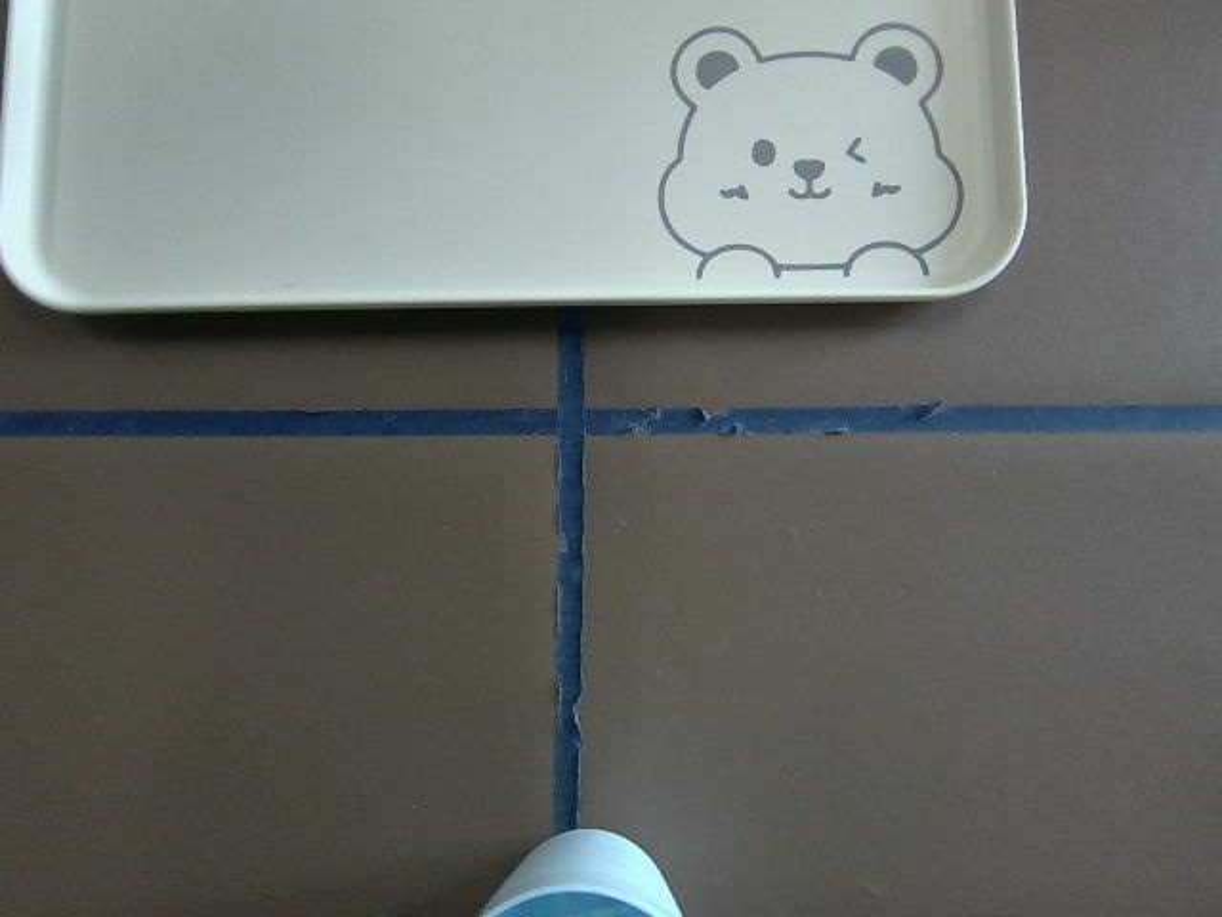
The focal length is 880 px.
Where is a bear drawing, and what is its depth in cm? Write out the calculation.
Position in the image: (812, 167)
Edge pixels: (679, 155), (943, 149)
Apparent size = sqrt((943 - 679)^2 + (155 - 149)^2) = 264 px
Physical size ≈ 9.9 cm
Distance = focal length * physical size / apparent size = 880 * 9.9 / 264 = 33.0 cm
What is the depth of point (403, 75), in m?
0.341
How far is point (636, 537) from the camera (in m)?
0.322
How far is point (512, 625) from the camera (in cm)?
32.0
